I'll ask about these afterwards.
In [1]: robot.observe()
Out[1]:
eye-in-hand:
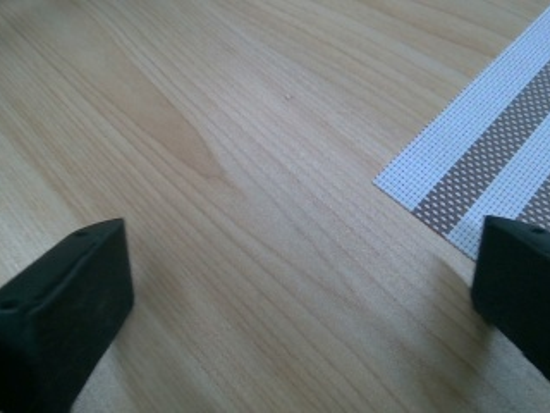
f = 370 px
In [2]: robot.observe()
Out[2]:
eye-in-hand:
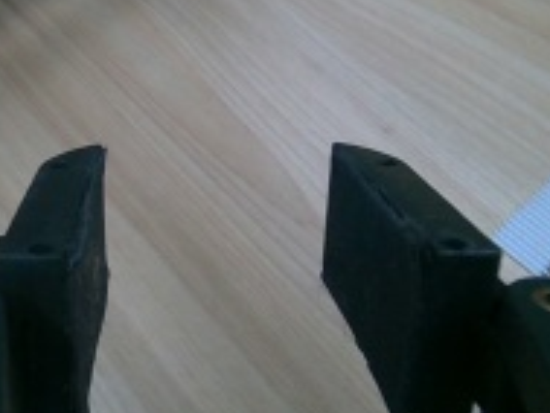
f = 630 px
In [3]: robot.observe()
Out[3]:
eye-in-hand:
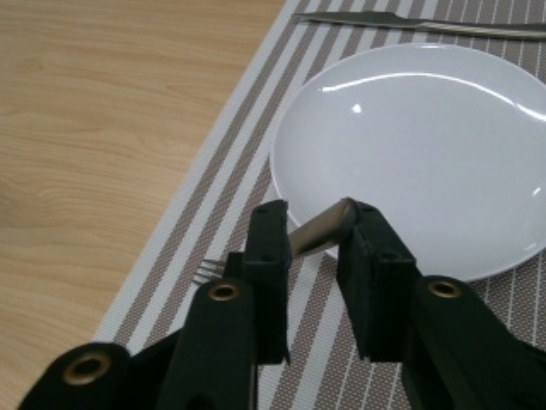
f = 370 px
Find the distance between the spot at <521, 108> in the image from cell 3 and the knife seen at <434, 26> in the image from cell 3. Best guess: 11.3 centimetres.
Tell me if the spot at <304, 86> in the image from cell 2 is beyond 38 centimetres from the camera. no
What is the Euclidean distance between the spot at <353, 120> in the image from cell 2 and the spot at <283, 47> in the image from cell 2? roughly 3.5 centimetres
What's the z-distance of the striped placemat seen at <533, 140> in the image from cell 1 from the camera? 12.0 centimetres, roughly.
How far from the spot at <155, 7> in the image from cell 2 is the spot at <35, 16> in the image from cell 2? 4.3 centimetres or so.
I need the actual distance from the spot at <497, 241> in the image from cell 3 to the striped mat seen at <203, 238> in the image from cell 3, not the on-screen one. approx 19.1 centimetres
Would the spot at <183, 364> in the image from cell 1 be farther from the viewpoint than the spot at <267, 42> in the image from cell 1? no
